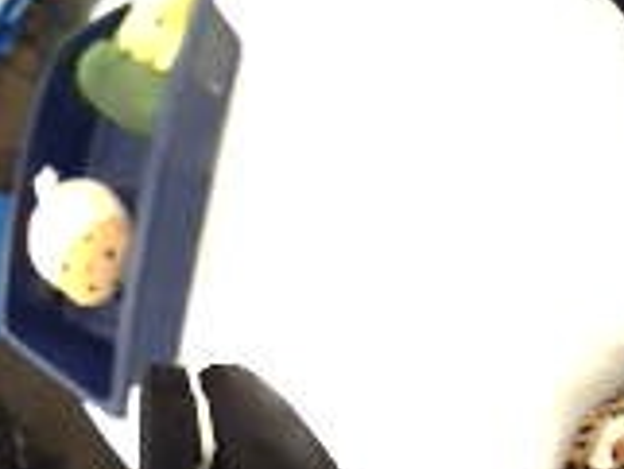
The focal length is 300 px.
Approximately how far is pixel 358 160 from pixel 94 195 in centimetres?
23.6

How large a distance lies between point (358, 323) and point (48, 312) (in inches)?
14.53

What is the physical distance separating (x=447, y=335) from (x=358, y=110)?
19.3 centimetres

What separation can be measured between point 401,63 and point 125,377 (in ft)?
1.16

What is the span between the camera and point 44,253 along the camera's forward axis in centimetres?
19.3

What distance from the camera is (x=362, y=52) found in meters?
0.28

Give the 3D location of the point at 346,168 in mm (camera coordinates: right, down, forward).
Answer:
(30, -54, 265)

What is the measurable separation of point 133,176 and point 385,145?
0.26 metres

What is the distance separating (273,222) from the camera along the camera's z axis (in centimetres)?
26.8

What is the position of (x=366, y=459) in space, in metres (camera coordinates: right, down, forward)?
(0.063, 0.183, 0.224)

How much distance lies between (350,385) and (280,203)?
0.535 feet

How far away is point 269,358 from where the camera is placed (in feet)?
0.82

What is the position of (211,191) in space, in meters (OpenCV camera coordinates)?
(-0.091, -0.043, 0.277)

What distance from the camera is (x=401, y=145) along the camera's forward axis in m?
0.26

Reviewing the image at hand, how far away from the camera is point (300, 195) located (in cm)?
26.8

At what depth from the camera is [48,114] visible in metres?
0.27

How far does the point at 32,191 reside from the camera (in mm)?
257

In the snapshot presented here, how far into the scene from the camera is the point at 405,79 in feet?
0.88
